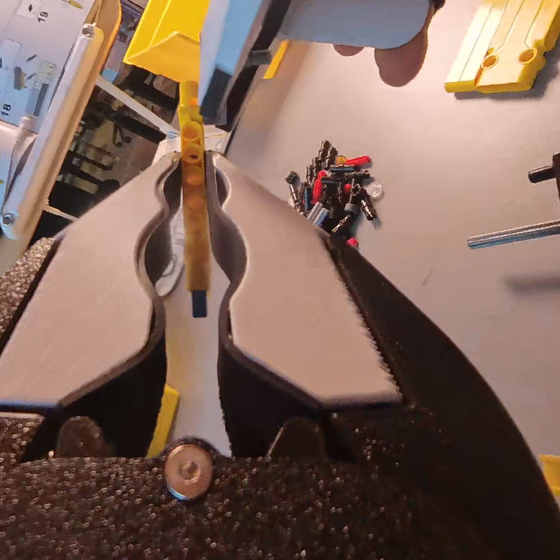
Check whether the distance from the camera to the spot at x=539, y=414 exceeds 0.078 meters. Yes
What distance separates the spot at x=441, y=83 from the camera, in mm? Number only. 229
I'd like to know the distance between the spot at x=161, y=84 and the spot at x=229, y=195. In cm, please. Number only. 347.5
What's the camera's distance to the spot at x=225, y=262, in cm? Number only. 10.8
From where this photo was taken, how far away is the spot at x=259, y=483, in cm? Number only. 5.7
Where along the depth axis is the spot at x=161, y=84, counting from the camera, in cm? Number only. 307.2
